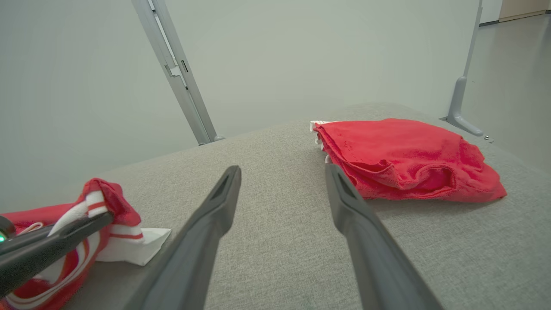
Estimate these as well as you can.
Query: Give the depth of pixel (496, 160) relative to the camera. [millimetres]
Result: around 241 millimetres
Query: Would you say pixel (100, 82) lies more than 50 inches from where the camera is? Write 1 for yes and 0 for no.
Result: 0
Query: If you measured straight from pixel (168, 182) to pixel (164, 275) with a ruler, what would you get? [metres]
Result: around 0.303 metres
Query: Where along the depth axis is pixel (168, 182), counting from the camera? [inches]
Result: around 12.9 inches
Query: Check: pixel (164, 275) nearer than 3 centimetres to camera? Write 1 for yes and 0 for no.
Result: 0
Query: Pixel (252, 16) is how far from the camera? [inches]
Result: around 23.2 inches
